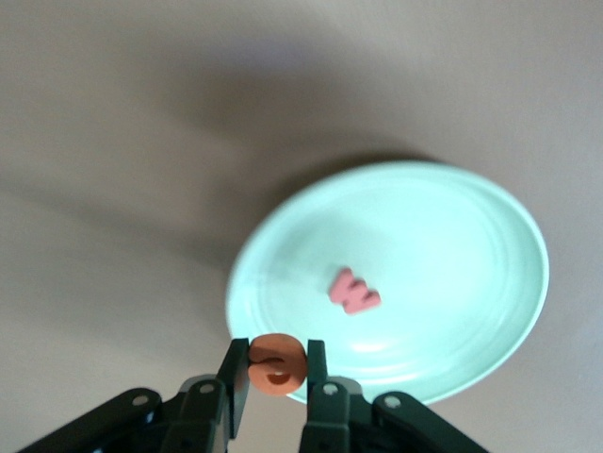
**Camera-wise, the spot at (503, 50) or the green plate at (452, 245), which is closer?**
The spot at (503, 50).

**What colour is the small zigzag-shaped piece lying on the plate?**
Pinkish red

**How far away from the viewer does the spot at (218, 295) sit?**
~25.0cm.

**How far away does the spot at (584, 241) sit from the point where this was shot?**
~24.0cm.

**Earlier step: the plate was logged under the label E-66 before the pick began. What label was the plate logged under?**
The plate was logged under the label E-66.

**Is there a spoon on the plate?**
No, there is no spoon on the plate.

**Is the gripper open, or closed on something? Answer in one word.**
Closed

